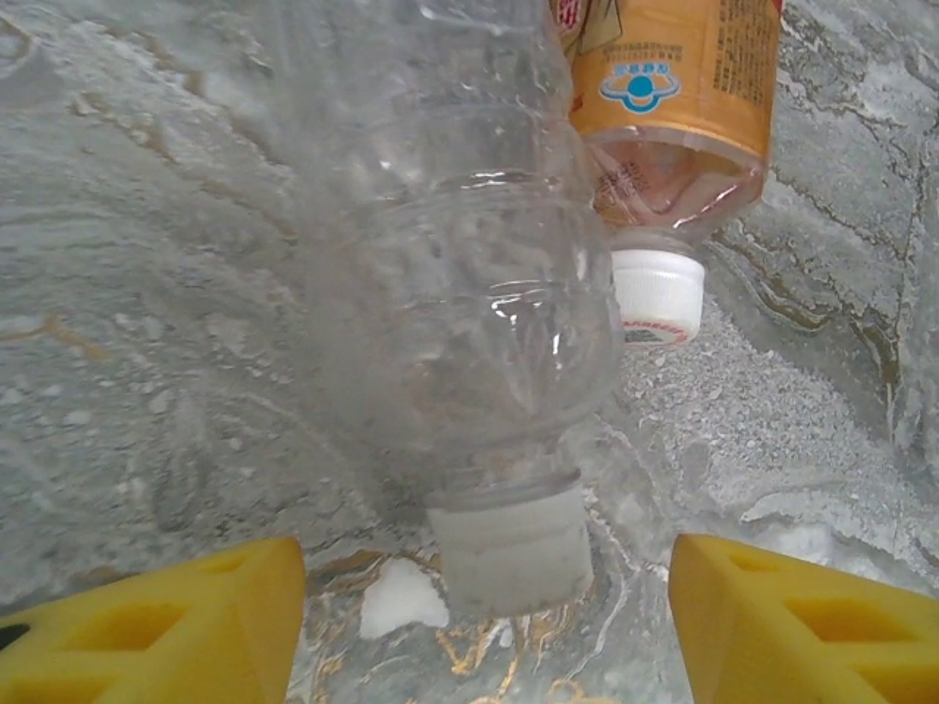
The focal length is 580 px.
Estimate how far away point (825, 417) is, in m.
0.199
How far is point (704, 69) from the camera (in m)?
0.127
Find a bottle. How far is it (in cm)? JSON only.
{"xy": [455, 250], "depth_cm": 10.2}
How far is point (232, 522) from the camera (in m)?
0.127
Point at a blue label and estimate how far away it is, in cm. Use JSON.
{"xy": [640, 87], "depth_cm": 12.7}
